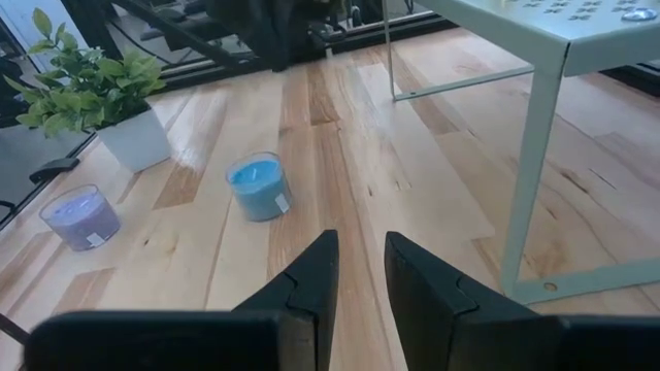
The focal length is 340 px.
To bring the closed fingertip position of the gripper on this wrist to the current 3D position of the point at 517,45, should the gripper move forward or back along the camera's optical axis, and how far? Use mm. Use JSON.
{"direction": "forward", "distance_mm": 27}

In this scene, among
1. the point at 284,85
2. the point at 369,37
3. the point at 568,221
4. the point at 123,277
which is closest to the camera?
the point at 568,221

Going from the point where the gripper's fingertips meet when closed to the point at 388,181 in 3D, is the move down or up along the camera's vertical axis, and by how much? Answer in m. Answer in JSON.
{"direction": "up", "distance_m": 0.024}

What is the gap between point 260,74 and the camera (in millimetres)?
661

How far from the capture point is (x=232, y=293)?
9.85 inches

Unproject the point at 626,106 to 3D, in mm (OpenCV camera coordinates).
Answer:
(308, -84, 345)

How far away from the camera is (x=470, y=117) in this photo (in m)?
0.385

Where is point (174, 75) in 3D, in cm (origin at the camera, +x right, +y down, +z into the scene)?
(-32.6, -23.6, 70.4)

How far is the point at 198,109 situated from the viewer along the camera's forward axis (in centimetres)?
57.3

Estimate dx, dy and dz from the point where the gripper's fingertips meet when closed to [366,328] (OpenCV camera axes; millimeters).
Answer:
(13, 69, 101)

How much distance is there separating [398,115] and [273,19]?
8.02 inches

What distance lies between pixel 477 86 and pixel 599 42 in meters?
0.363

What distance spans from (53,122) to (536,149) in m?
0.409

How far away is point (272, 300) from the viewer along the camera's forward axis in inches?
2.48

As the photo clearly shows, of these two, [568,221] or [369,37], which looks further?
[369,37]

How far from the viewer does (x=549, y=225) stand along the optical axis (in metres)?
0.246

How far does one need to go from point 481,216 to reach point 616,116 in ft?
0.673

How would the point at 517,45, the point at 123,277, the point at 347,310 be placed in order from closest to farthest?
the point at 517,45, the point at 347,310, the point at 123,277

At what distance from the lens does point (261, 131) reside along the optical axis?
460 mm

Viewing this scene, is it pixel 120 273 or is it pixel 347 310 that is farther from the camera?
pixel 120 273

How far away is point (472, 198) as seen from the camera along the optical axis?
28.3 cm

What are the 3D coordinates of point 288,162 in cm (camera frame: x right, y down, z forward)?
(-4.7, -2.9, 38.3)

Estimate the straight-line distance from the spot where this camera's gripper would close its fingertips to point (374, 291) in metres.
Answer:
0.133

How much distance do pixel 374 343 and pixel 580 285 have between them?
13.2cm

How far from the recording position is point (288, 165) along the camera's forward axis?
1.236 ft

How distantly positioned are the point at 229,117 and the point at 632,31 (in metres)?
0.483

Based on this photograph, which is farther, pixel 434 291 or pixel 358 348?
pixel 358 348
